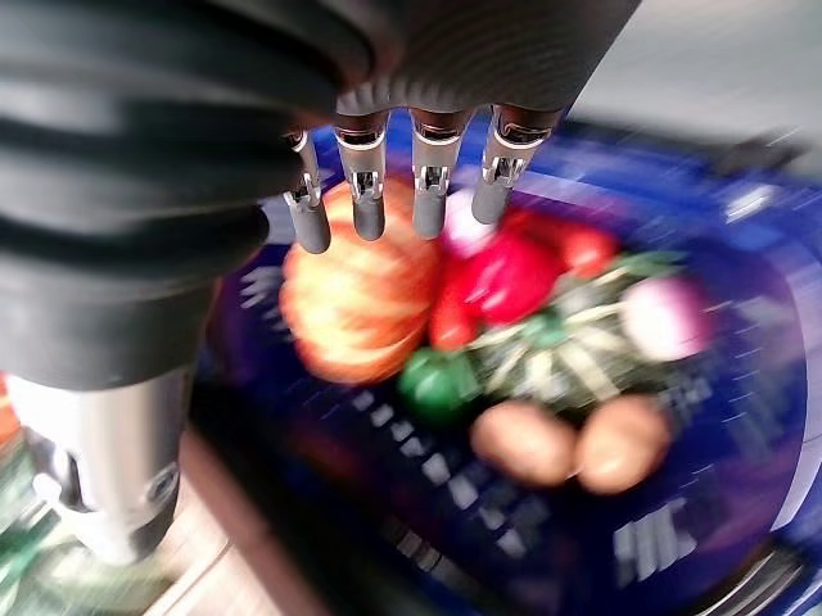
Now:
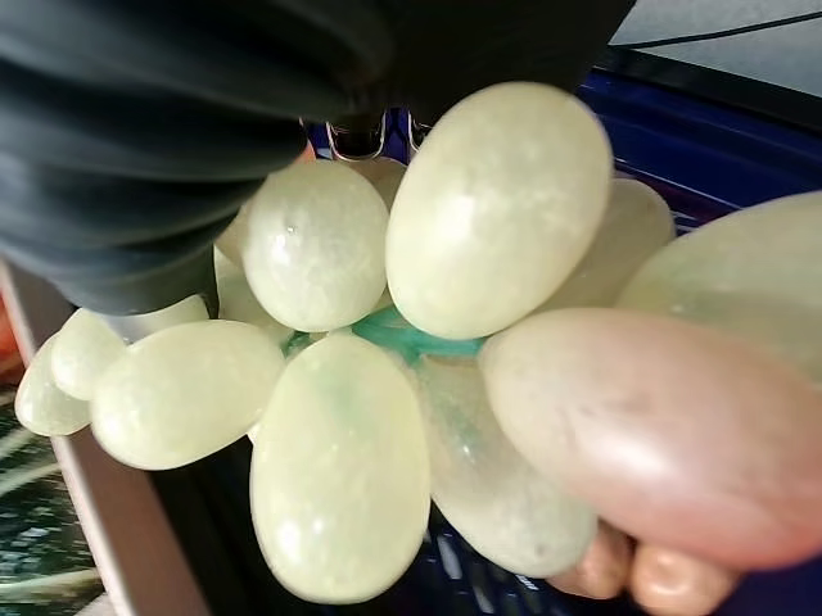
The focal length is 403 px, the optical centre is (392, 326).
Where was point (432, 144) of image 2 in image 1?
moved
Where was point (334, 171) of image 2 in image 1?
moved
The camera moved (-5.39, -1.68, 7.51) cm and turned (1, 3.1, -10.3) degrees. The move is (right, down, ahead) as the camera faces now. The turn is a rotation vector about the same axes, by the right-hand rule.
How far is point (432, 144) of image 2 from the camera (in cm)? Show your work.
In image 1: it moved, so can't triangulate
Estimated depth ≈ 6.7 cm
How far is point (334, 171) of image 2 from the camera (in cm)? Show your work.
In image 1: it moved, so can't triangulate
Estimated depth ≈ 7.7 cm
